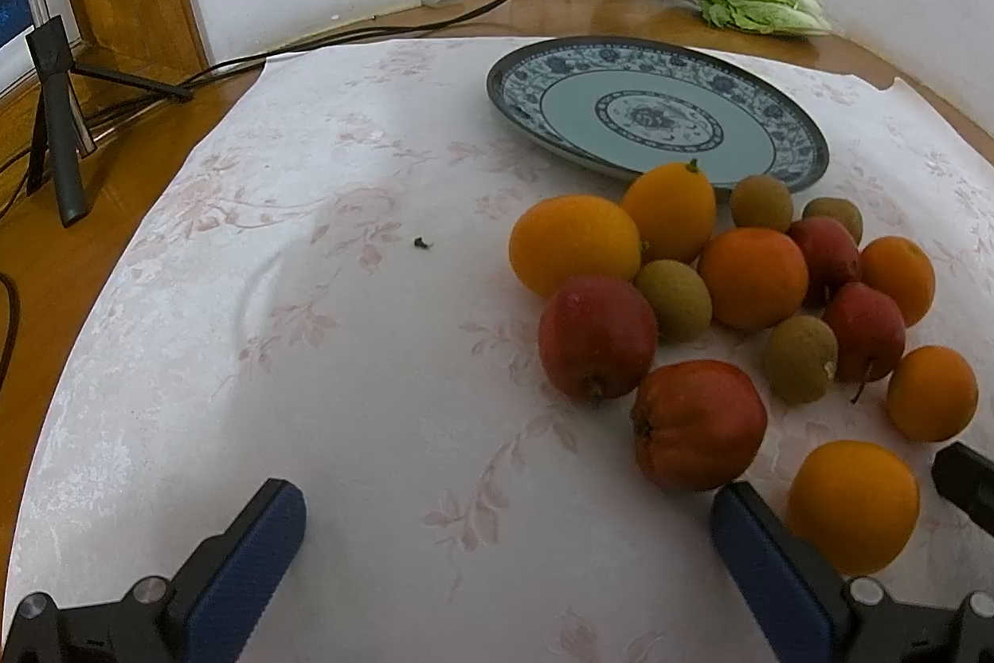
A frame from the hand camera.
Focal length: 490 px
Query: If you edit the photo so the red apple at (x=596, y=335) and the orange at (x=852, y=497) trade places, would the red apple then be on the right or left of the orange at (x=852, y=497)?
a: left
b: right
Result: b
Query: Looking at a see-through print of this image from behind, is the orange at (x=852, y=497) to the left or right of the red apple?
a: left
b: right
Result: a
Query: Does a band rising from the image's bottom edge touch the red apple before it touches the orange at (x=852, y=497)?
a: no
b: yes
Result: a
